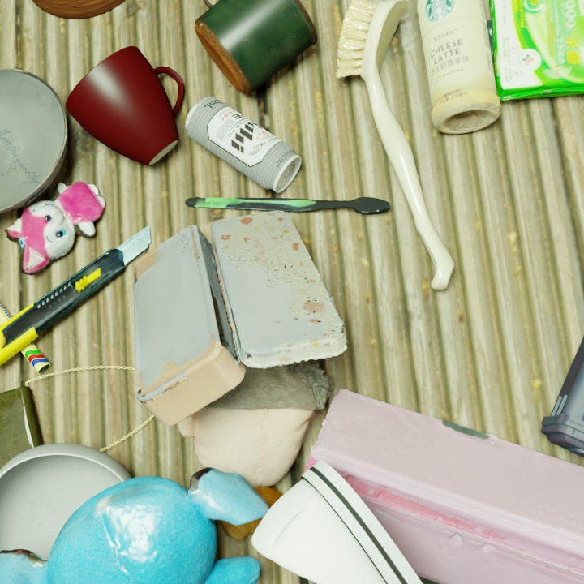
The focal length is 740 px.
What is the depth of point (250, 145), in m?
0.654
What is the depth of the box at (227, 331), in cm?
58.5
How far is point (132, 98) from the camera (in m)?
0.650
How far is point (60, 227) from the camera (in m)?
0.676
